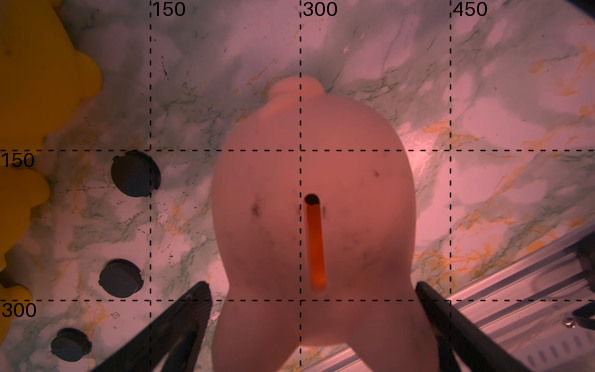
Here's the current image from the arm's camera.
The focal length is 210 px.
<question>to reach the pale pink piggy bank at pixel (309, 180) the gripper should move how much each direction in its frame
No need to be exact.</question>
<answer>right 0 cm; up 6 cm; back 1 cm</answer>
